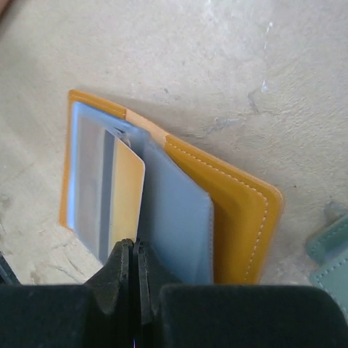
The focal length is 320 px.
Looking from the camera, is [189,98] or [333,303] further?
[189,98]

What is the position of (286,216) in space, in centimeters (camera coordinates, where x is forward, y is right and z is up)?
(16.9, 5.7, -2.2)

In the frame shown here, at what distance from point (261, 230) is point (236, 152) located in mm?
71

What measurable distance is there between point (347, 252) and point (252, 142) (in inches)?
2.58

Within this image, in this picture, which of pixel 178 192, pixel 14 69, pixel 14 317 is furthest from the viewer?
pixel 14 69

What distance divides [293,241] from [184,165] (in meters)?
0.081

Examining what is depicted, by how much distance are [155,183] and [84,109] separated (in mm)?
89

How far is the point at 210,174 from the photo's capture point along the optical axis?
11.8cm

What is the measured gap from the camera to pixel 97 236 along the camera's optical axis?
18.4cm

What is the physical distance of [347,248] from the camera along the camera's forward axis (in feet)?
0.444

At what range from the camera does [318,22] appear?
0.478 ft

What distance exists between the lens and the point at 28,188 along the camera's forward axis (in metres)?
0.246

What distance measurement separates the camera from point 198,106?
6.89 inches

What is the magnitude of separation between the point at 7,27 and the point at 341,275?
25.7 centimetres

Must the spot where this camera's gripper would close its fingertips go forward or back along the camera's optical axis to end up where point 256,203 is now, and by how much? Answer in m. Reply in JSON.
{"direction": "back", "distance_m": 0.038}

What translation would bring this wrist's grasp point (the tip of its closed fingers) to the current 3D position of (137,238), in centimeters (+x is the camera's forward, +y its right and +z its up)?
(0.0, 0.2, 0.8)

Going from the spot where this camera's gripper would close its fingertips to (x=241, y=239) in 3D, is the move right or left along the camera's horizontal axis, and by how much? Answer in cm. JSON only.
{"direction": "right", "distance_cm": 4.2}

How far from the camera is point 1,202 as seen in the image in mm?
265

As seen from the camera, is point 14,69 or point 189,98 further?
point 14,69

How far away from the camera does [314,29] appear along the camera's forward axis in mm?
147

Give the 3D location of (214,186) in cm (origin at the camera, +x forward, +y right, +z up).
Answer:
(11.8, 1.4, -0.4)

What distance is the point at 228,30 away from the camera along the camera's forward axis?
16.1 cm

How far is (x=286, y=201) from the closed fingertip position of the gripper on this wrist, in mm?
82

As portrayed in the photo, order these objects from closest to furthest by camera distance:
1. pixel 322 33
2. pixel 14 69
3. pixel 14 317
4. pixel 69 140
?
pixel 14 317 → pixel 322 33 → pixel 69 140 → pixel 14 69

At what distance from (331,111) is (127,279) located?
0.120m

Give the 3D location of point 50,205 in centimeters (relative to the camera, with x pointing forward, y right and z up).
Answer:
(23.9, -9.7, -2.4)

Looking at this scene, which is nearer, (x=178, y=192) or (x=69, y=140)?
(x=178, y=192)
